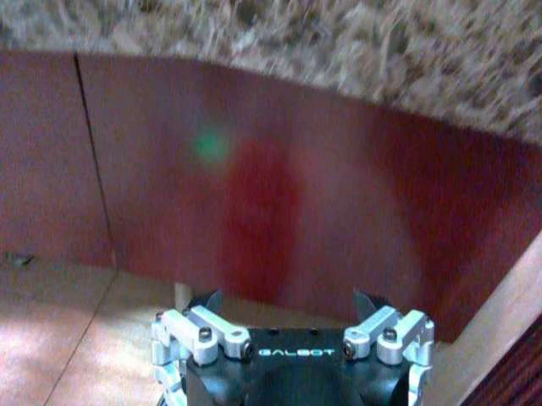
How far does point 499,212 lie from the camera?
1.409ft

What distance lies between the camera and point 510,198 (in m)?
0.424
